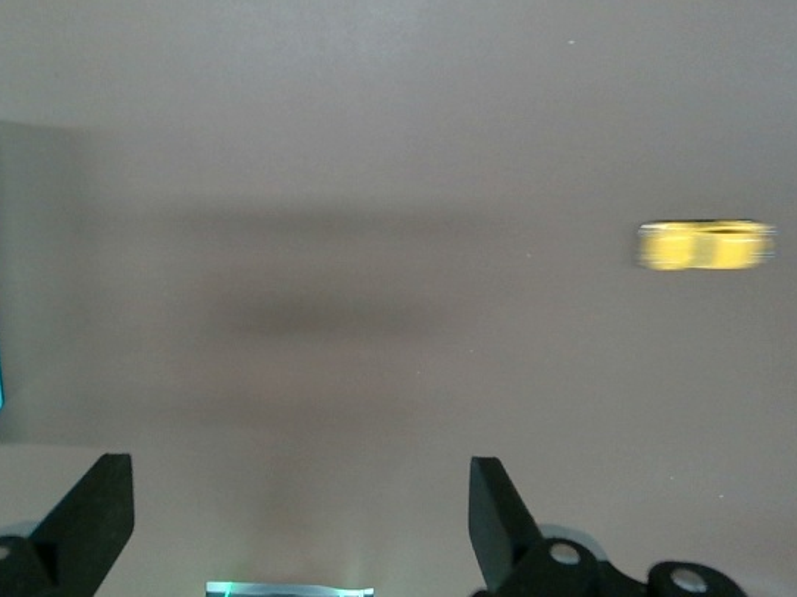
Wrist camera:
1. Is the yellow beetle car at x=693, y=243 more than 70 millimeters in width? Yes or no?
no
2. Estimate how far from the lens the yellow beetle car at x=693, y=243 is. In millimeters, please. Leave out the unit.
528
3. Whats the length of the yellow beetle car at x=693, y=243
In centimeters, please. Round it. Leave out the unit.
13
